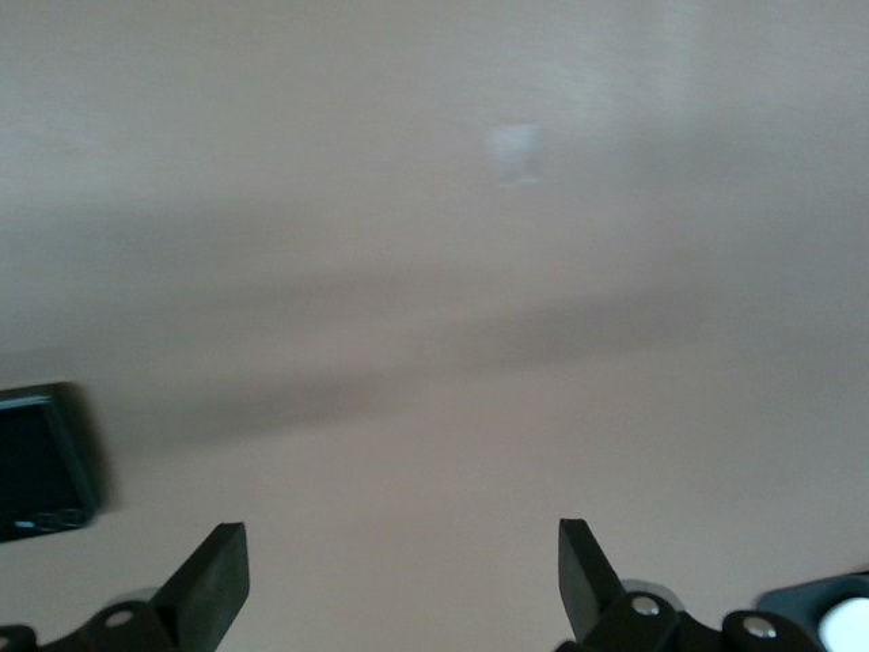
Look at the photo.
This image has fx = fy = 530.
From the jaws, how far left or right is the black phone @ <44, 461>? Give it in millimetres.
Just about 202 mm to the left.

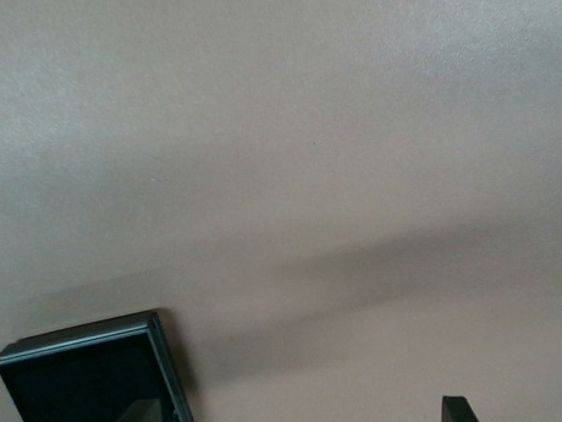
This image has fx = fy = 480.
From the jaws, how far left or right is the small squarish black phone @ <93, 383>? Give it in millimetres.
Just about 104 mm to the left.

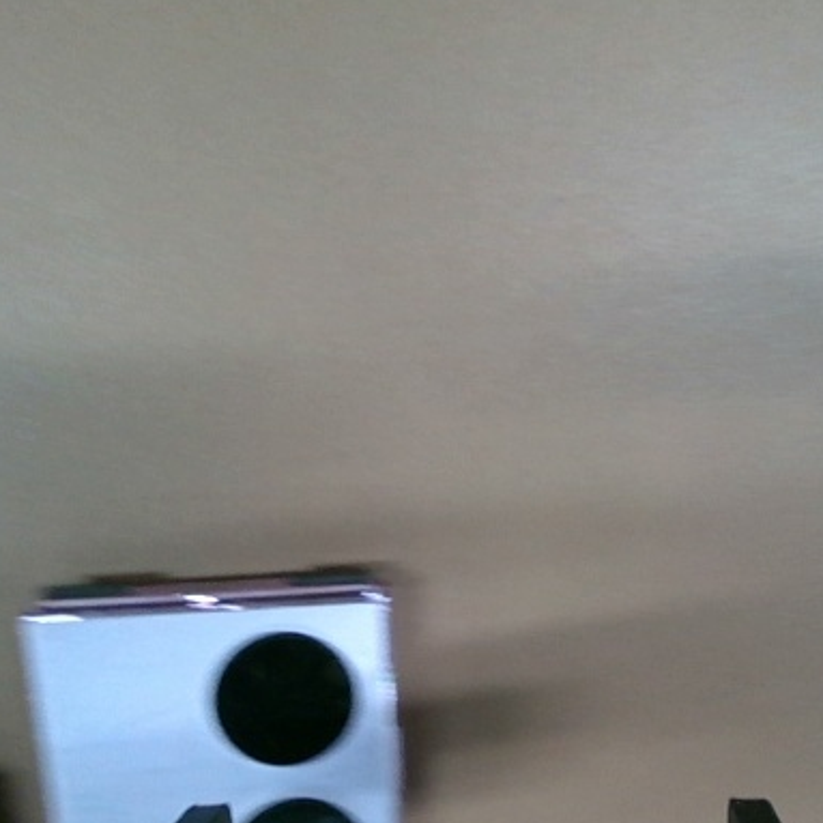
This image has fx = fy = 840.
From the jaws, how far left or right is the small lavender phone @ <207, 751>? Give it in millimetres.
Just about 63 mm to the left.

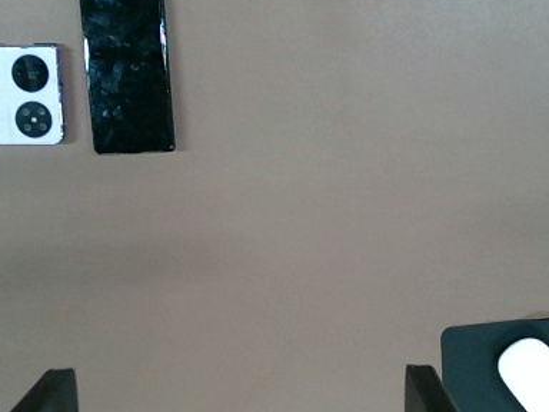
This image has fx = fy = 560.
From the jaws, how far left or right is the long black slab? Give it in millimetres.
Just about 125 mm to the left.

